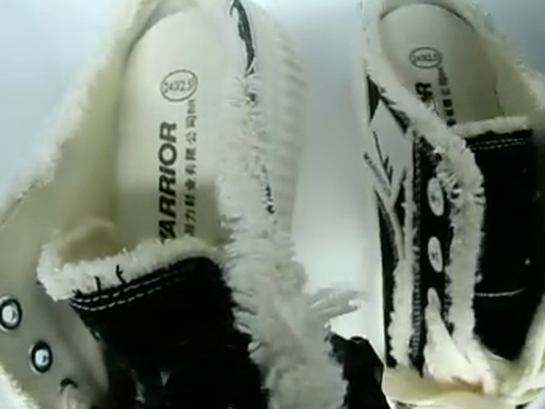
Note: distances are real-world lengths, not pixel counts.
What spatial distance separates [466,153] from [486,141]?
27mm

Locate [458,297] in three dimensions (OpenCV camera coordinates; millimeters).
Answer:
(59, 30, 90)

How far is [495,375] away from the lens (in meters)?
0.087

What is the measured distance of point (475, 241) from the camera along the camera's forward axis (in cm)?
8.4

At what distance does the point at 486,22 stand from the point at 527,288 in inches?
4.99

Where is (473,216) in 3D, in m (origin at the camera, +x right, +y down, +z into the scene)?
(0.058, 0.004, 0.082)

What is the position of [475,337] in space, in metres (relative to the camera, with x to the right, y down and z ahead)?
(0.069, 0.046, 0.091)

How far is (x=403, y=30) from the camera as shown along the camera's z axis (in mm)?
143

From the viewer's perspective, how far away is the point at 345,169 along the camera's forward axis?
0.596 ft

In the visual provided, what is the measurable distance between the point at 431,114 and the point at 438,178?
22mm

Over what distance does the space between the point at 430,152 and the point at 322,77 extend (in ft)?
0.373

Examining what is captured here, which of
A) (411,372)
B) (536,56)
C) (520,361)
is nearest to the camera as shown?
(520,361)

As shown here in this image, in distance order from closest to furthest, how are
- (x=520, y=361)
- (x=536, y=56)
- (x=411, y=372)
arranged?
(x=520, y=361)
(x=411, y=372)
(x=536, y=56)

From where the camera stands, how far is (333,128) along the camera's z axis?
18.5cm

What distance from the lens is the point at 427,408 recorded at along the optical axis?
9.7cm

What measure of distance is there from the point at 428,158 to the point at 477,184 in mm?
19

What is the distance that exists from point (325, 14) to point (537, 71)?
0.149 meters

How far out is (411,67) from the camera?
145 mm

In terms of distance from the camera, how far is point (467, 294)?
0.088 metres

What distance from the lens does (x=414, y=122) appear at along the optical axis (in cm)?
10.1

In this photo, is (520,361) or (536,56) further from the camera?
(536,56)

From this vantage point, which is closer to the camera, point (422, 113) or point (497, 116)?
point (422, 113)

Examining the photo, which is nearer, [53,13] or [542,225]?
[542,225]
